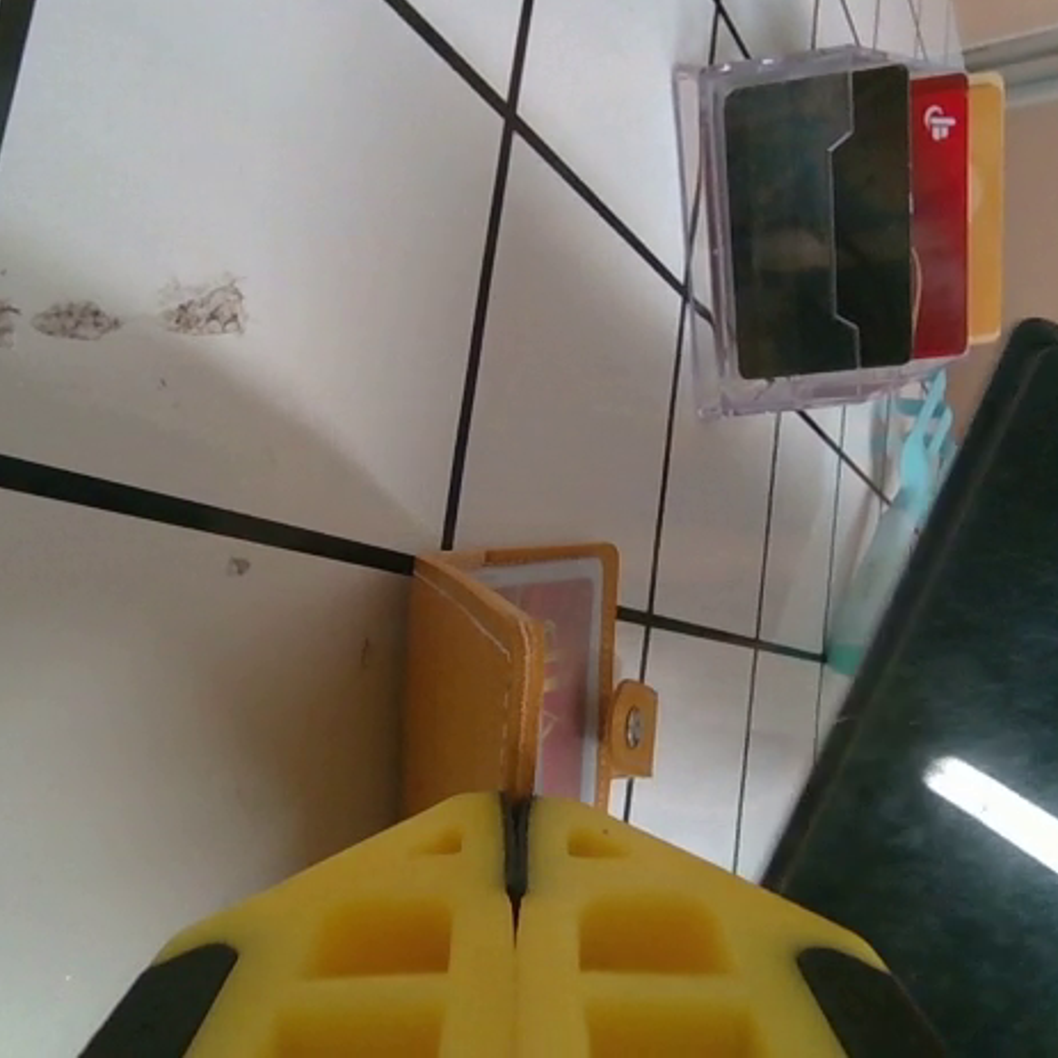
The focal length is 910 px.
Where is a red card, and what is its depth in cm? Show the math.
Location: (942, 97)
Edge pixels: (940, 76), (940, 355)
Span in pixels = 355 − 76 = 279 px
Real span ≈ 9.0 cm
Depth = focal length × real span / span in pixels = 910 × 9.0 / 279 = 29.4 cm
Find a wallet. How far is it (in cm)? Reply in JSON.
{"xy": [519, 714], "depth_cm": 9.1}
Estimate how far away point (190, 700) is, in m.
0.133
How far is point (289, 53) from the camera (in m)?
0.143
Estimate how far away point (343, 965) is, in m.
0.072
